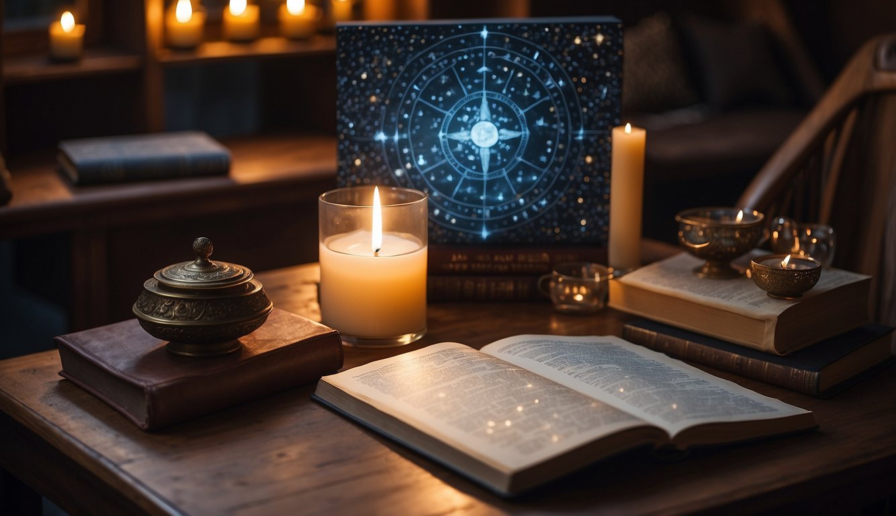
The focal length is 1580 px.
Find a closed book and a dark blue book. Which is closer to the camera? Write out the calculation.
Closed book: pixel (195, 378), depth ≈ 105.8 cm
Dark blue book: pixel (142, 158), depth ≈ 184.5 cm
Depths: 105.8 < 184.5
Answer: closed book
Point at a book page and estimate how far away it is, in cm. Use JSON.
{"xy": [482, 404], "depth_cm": 103.8}
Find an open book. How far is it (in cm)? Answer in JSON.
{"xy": [547, 403], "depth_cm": 103.5}
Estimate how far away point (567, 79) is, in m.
1.310
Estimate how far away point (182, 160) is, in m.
1.868
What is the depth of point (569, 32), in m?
1.305
